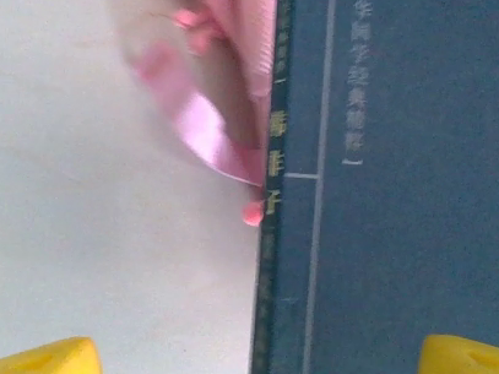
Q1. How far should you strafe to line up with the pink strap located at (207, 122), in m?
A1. Left by 0.030 meters

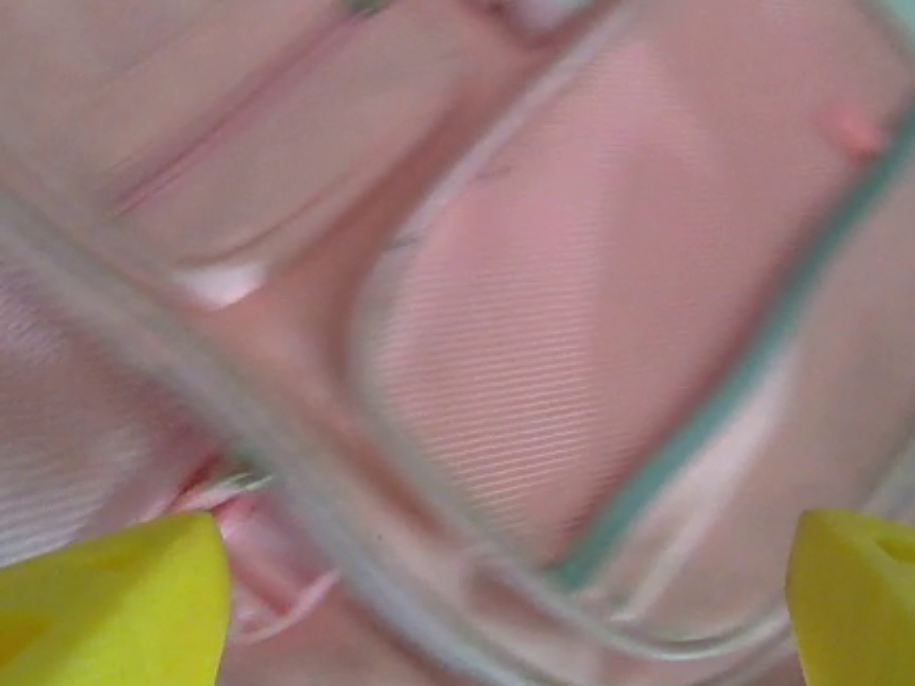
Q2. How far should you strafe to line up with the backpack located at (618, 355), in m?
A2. Right by 0.031 meters

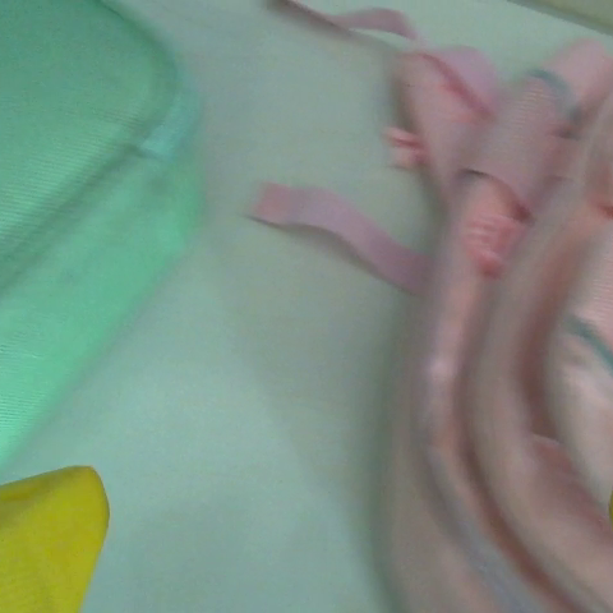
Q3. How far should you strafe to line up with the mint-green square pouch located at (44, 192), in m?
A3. Left by 0.104 meters

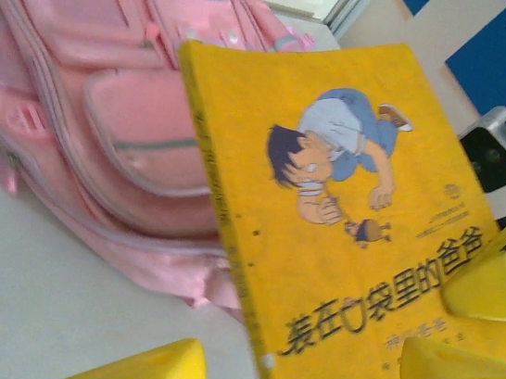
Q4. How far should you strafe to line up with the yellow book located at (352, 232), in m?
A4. Right by 0.024 meters

